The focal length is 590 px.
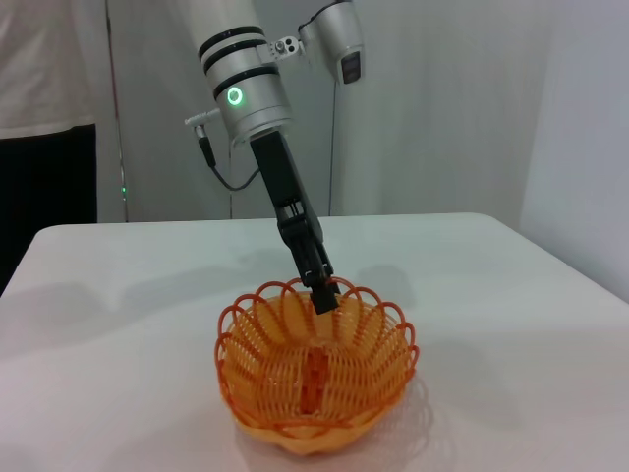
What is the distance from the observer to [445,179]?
1.357m

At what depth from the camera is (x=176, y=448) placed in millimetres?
384

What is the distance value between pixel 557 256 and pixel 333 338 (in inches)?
17.68

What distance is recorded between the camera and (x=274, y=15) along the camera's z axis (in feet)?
6.715

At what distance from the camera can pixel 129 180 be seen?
2067 millimetres

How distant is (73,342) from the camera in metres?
0.490

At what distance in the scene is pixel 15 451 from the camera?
1.217 ft

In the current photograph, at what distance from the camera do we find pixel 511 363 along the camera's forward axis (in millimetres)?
508

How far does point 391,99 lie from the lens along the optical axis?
1635 millimetres

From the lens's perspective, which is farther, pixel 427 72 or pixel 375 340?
pixel 427 72

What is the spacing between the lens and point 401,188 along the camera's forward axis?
5.345 ft

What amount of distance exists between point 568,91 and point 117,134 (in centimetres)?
157.1

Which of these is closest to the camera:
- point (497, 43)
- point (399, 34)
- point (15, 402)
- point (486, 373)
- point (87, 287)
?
point (15, 402)

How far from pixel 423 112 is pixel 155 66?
0.943 meters

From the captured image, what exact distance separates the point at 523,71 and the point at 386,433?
81.7 cm

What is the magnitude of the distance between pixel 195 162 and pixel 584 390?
1.785 m

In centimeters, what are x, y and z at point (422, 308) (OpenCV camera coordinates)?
(10.0, 7.0, 58.9)

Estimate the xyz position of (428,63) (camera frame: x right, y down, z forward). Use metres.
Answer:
(0.251, -0.409, 1.404)

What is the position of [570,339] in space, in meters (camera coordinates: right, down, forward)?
(0.230, 0.094, 0.554)

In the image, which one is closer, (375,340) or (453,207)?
(375,340)

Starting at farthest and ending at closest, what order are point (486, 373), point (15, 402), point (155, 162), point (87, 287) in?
point (155, 162)
point (87, 287)
point (486, 373)
point (15, 402)

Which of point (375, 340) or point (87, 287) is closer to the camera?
point (375, 340)

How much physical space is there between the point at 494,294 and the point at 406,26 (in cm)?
106.6
